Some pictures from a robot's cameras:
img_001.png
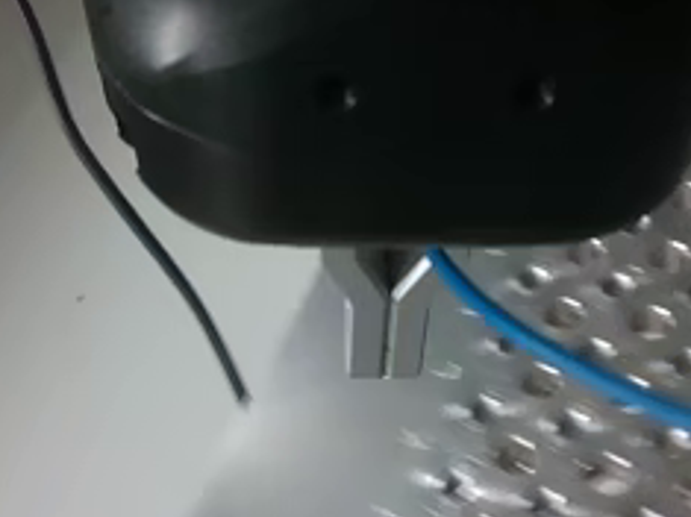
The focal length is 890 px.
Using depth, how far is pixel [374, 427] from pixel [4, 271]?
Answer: 1.315 m
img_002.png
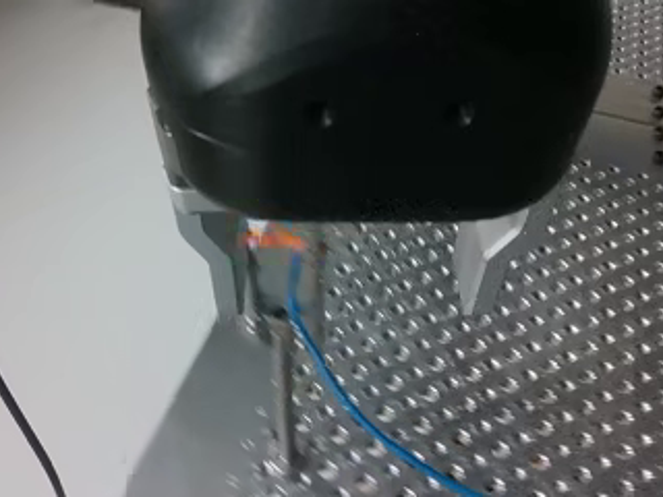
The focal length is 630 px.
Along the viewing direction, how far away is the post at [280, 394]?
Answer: 0.266 m
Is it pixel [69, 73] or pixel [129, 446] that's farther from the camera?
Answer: pixel [69, 73]
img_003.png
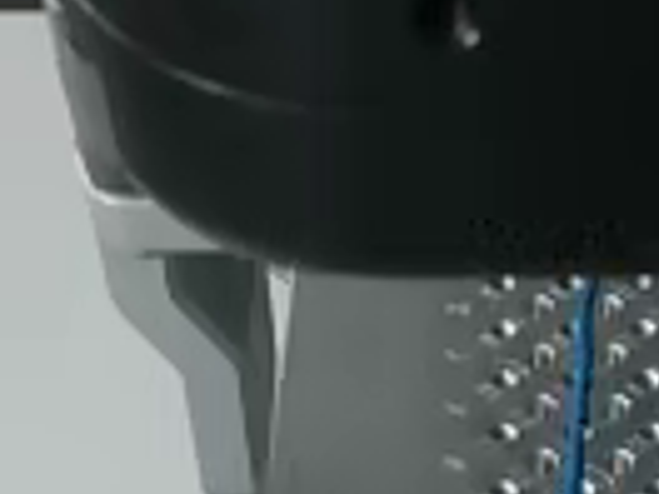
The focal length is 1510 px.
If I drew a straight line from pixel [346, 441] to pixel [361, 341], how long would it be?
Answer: 0.038 m
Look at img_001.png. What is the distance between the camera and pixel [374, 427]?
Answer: 0.212 m
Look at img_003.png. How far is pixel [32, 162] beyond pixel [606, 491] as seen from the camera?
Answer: 1.284 m
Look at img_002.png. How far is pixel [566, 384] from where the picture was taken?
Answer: 0.355 m
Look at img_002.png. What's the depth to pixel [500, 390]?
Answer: 0.350 m
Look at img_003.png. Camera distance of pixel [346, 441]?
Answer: 0.404 m
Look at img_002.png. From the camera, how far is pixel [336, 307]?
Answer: 0.385 m
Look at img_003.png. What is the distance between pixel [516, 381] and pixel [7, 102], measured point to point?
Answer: 1.412 m
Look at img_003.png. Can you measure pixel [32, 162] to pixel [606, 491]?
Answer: 1.350 m
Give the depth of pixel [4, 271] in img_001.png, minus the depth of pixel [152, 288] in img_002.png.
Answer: 1.008 m
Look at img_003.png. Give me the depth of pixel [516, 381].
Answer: 0.417 m
